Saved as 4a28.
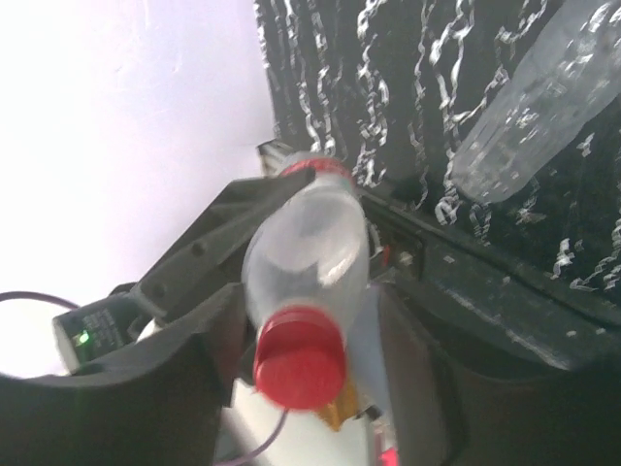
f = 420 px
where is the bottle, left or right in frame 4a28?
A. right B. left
A. right
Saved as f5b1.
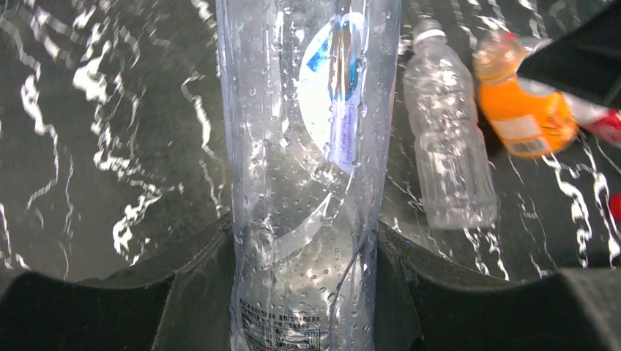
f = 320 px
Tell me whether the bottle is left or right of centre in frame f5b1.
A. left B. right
B. right
